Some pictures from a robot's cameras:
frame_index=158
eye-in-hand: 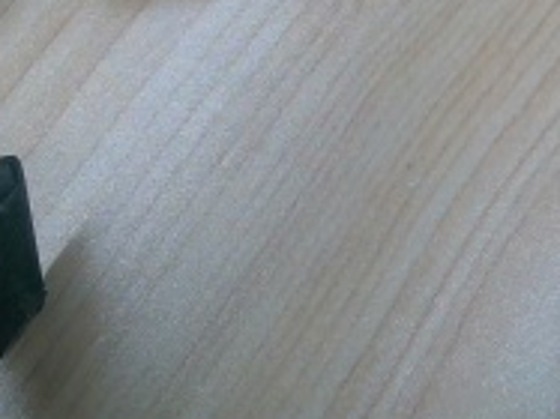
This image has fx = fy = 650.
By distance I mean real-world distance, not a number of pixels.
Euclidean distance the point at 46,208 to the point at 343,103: 2.0 inches
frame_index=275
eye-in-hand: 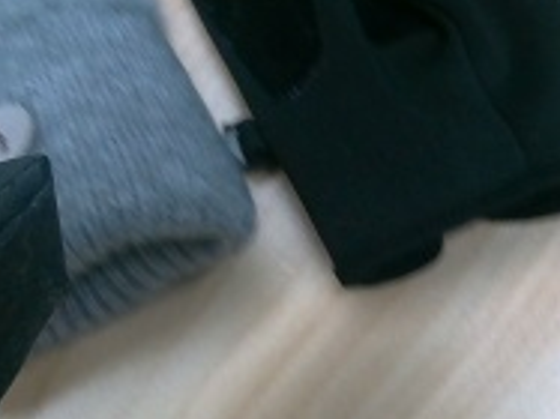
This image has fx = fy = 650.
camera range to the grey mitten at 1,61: 5.6 inches
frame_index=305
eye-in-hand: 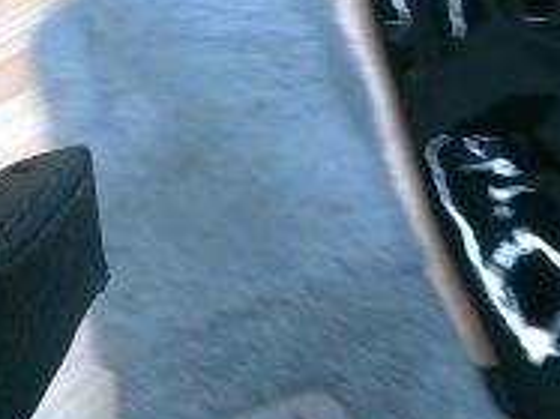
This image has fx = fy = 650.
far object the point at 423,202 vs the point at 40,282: the point at 423,202
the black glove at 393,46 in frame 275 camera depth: 6.4 inches
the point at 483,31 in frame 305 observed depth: 7.4 inches
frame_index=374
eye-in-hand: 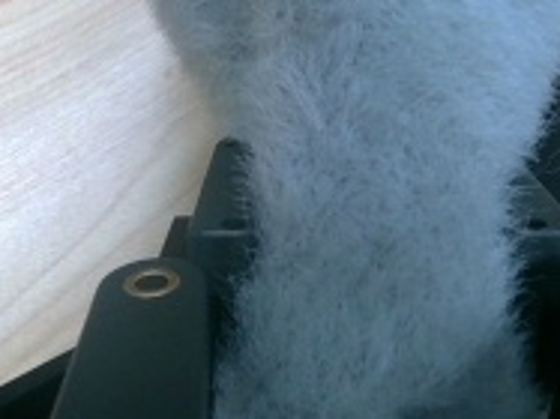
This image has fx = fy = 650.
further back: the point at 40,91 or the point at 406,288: the point at 40,91
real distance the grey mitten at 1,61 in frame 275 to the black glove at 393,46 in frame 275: 3.6 inches
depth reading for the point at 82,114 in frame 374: 6.8 inches
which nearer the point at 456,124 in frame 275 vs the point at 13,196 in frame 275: the point at 13,196 in frame 275
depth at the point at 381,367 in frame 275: 5.9 inches
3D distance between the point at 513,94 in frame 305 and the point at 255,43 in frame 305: 3.0 inches
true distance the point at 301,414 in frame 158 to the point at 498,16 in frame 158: 2.9 inches
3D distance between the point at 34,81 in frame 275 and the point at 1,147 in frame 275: 0.6 inches
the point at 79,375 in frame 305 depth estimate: 6.6 inches
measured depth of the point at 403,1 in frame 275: 6.7 inches
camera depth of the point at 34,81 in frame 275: 5.4 inches
